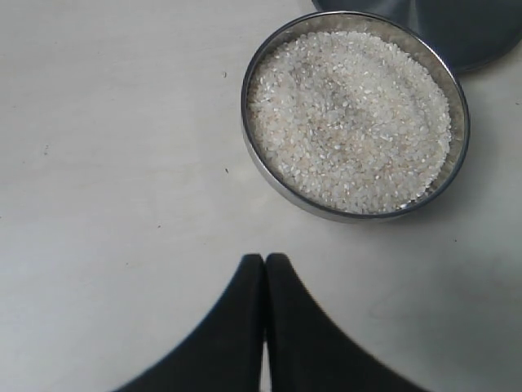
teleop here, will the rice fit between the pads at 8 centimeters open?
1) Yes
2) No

2

